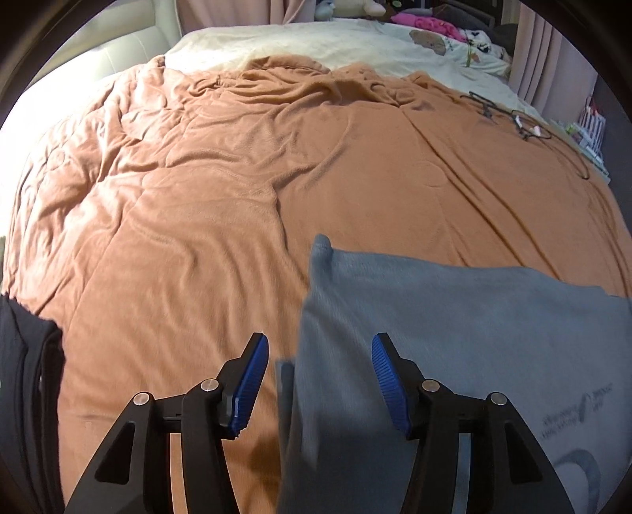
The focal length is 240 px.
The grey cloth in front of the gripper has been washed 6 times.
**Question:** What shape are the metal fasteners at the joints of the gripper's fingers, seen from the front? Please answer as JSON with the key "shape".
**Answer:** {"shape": "round"}

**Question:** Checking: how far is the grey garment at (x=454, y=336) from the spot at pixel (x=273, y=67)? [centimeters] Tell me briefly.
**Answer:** roughly 60.1 cm

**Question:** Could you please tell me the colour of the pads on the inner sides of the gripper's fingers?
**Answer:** The pads on the gripper's fingers are blue.

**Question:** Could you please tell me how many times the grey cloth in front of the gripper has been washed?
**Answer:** 6 times.

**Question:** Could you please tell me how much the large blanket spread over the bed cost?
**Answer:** I can't tell its price from the photo.

